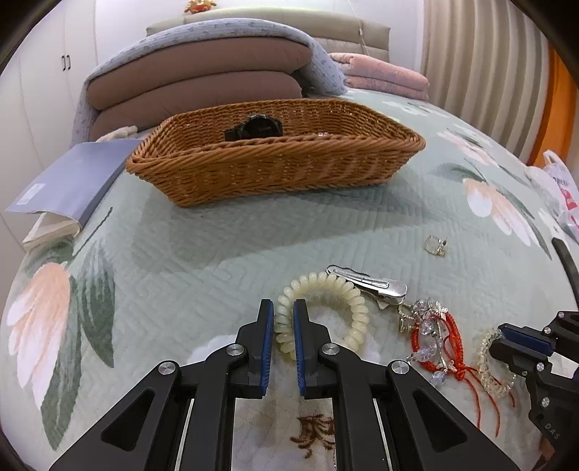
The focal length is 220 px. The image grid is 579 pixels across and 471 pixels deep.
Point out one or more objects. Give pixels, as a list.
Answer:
- cream coil bracelet [326, 286]

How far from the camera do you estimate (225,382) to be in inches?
2.40

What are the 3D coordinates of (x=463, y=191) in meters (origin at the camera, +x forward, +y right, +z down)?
(0.234, 0.251, -0.080)

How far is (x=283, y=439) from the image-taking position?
0.081 metres

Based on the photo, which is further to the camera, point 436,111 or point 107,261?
point 436,111

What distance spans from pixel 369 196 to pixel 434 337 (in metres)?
0.150

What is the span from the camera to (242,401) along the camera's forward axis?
0.095 meters

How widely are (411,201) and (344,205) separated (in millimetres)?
82

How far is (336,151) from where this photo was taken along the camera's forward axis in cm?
16.4

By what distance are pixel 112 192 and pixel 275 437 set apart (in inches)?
12.86

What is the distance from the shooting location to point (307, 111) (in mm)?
284

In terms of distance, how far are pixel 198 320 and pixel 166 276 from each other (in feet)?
0.153

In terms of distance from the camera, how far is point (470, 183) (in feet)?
0.831

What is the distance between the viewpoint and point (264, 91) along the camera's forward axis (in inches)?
18.83

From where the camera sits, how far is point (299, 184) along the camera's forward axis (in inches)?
7.98

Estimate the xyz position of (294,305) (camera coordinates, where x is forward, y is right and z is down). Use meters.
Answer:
(0.114, 0.005, 0.030)

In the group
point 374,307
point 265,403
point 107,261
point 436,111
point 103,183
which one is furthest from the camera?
point 436,111

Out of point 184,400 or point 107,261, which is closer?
point 184,400
